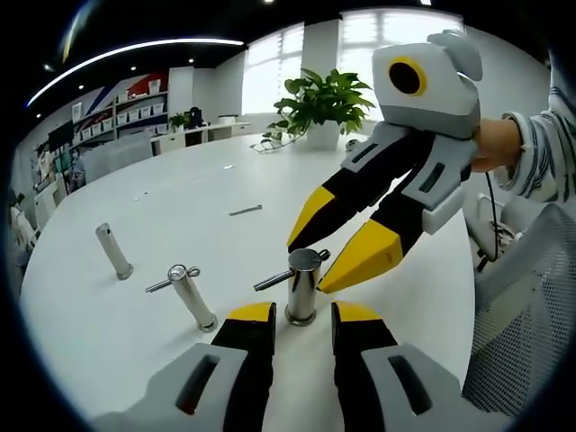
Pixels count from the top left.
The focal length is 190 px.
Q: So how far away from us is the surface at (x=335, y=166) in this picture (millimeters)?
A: 529
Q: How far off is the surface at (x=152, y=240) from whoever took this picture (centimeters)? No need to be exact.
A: 20
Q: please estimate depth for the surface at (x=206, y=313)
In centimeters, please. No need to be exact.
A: 12
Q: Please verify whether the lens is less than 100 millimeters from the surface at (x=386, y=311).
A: No.
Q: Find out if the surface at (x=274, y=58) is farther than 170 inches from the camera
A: No.
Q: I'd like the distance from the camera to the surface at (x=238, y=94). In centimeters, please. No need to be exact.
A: 344
